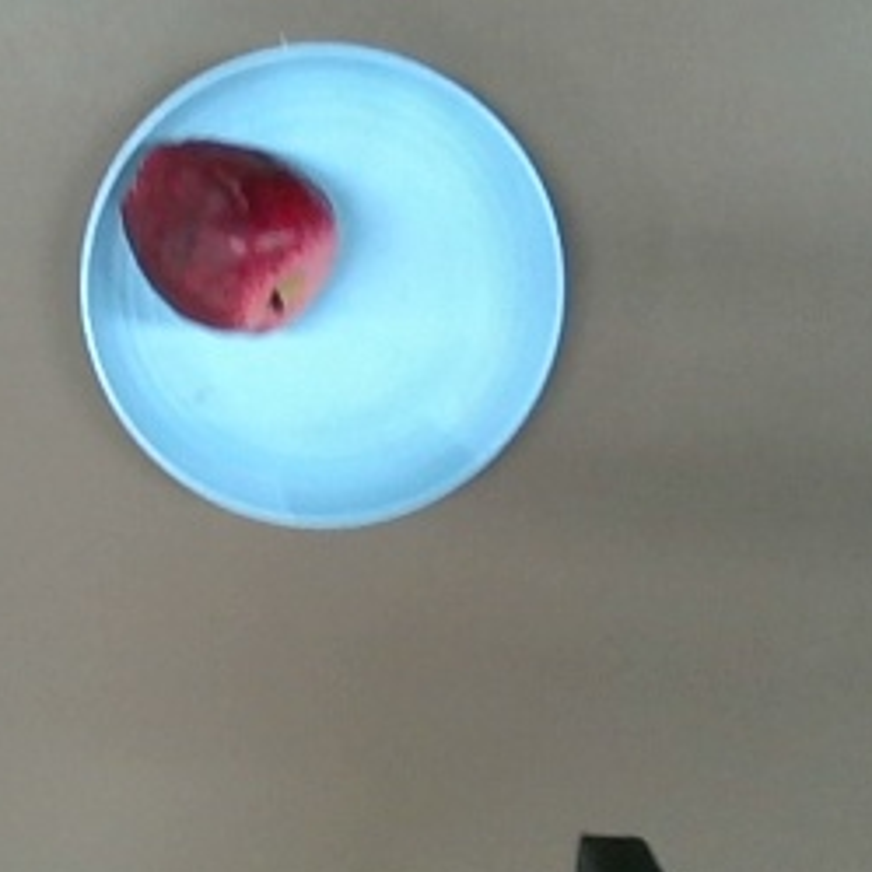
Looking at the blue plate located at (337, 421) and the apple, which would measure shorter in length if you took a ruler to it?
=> apple
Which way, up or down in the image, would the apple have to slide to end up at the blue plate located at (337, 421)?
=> down
